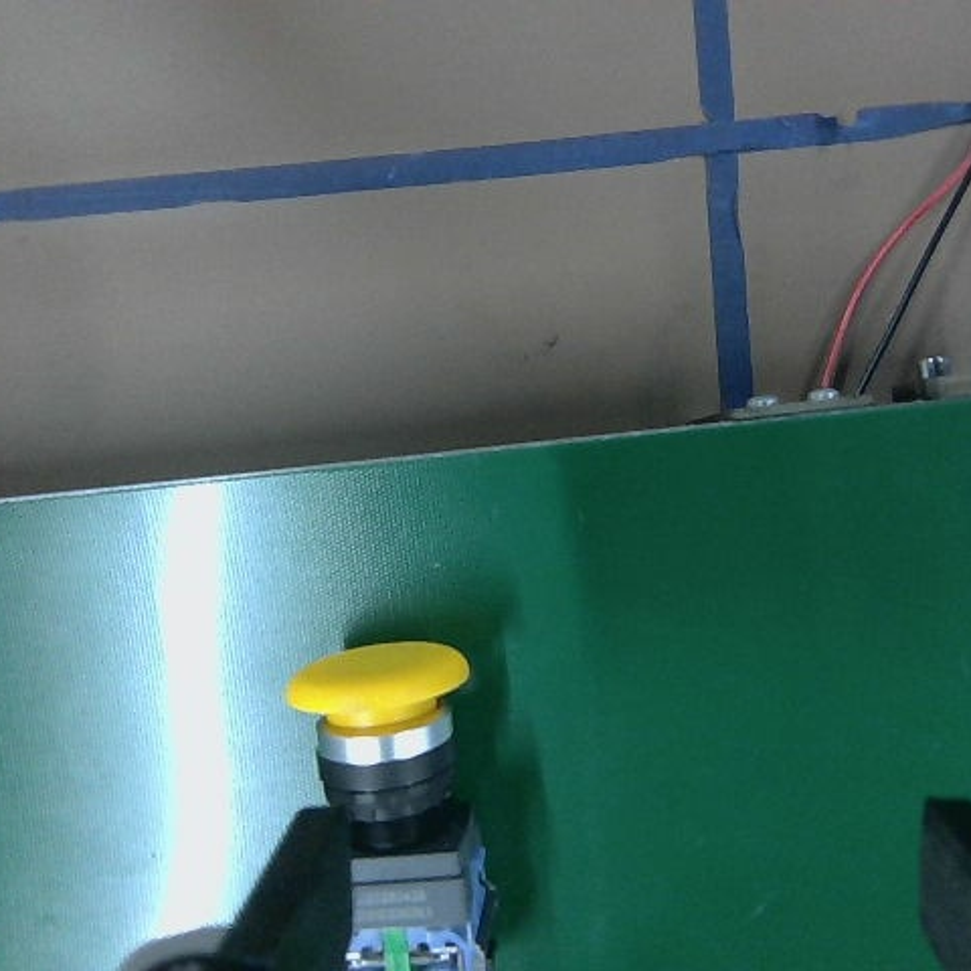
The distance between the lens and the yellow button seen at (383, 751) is 201 mm.
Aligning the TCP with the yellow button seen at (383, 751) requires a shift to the left.
